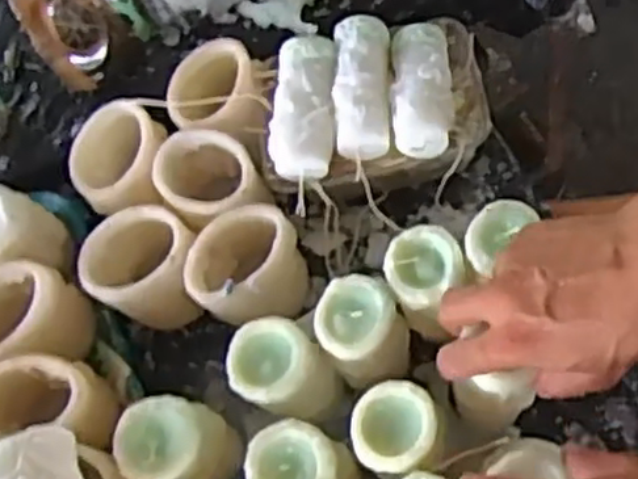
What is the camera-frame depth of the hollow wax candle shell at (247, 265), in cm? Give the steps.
Edge pixels: (183, 271), (309, 271)
True span parallel to the image plane ≈ 8.8 cm
Span in pixels = 309 - 183 = 126 px
Focal length ≈ 890 px
Depth = focal length · true span / span in pixels = 890 · 8.8 / 126 = 62.2 cm
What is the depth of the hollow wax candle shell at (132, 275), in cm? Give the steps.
Edge pixels: (156, 205), (157, 330)
True span parallel to the image plane ≈ 9.0 cm
Span in pixels = √((157 - 156)² + (330 - 205)²) = 125 px
Depth = focal length · true span / span in pixels = 890 · 9.0 / 125 = 64.1 cm
